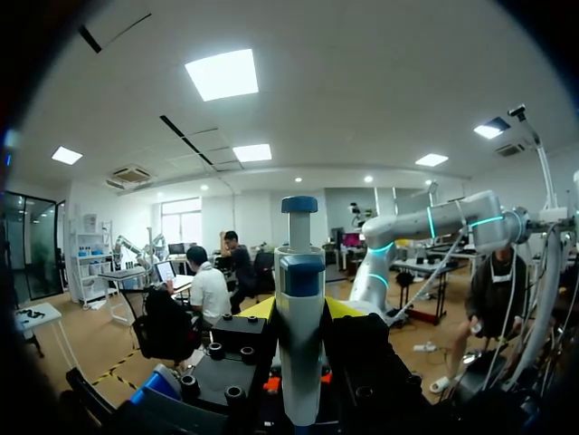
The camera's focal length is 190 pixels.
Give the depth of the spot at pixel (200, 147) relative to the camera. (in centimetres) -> 250.1 cm
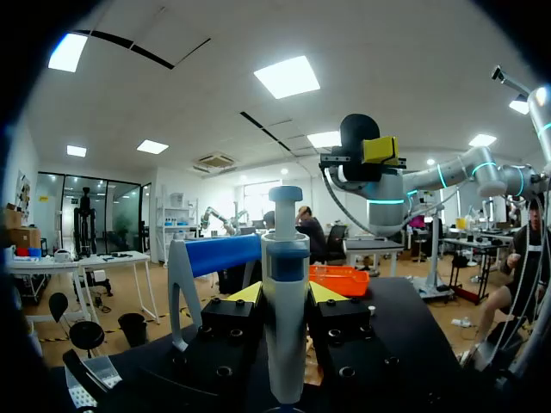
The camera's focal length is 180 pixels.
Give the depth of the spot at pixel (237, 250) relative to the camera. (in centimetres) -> 41.8 cm
